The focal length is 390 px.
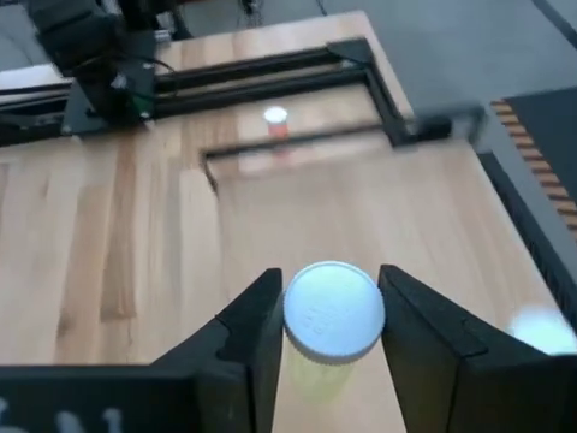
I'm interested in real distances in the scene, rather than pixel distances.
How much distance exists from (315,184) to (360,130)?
253 mm

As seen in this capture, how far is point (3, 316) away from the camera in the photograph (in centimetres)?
40.9

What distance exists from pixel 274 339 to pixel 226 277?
0.17 m

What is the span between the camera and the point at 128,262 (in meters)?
0.43

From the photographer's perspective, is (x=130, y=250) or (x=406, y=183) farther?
(x=130, y=250)

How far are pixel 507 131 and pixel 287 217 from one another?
167.0cm

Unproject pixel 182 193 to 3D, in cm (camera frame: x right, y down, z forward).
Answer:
(-13.1, -2.9, 48.0)

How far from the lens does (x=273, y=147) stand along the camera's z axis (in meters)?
0.51

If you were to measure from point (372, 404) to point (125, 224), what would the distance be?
1.187ft

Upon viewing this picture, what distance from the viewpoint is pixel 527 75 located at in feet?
6.03

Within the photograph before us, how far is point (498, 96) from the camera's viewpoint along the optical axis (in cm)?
177.1

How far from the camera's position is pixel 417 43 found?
2.02m

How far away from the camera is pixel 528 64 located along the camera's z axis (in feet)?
6.17

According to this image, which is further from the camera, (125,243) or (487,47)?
(487,47)

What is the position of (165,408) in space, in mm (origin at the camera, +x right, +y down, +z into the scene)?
(-11, 18, 36)

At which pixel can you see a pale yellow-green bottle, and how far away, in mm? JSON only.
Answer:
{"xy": [332, 315], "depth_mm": 97}

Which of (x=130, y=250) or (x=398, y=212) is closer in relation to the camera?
(x=398, y=212)

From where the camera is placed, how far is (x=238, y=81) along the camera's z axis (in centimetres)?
58.3
